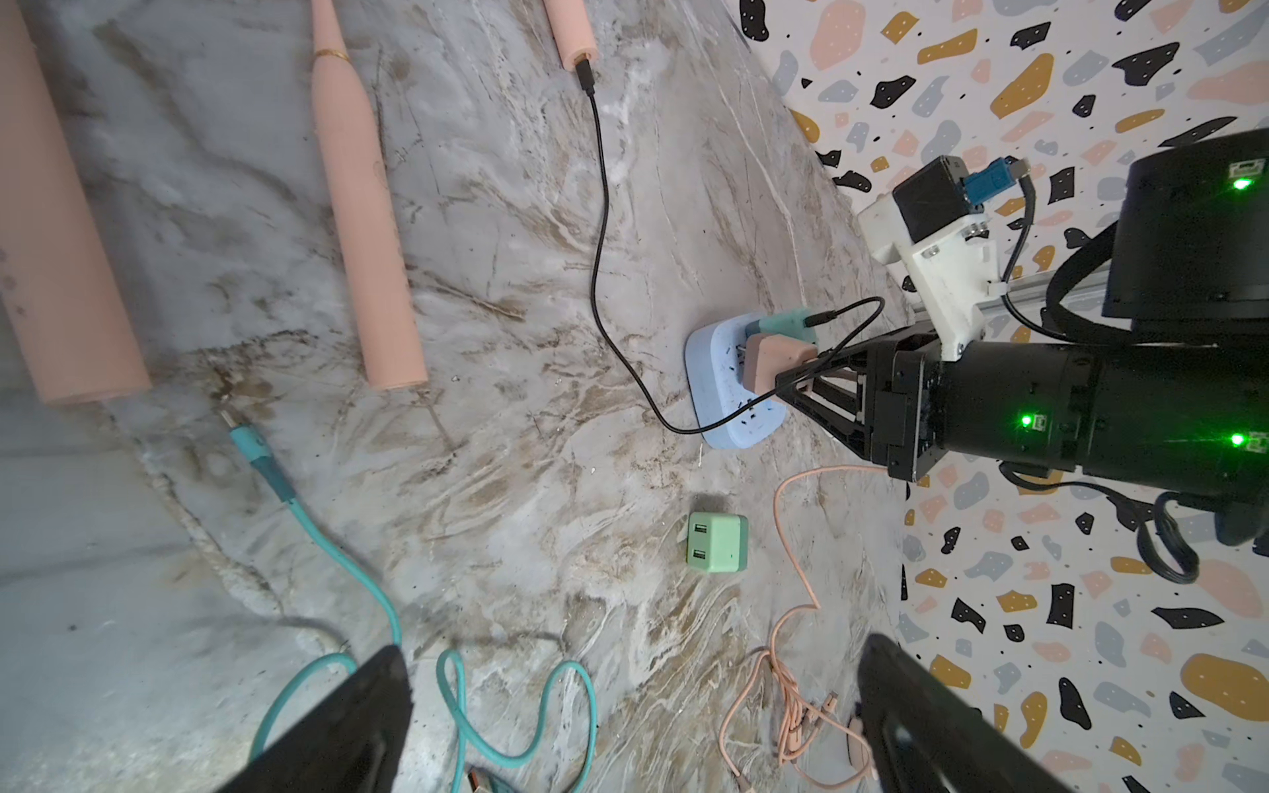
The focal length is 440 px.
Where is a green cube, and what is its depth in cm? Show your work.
Location: (716, 532)
Edge pixels: (687, 541), (746, 544)
Size in pixels = √((746 − 687)² + (544 − 541)²) = 59 px
Real size ≈ 4.8 cm
Depth = focal length × real size / size in pixels = 440 × 4.8 / 59 = 35.8 cm
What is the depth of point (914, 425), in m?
0.224
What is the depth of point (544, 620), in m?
0.261
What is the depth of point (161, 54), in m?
0.169
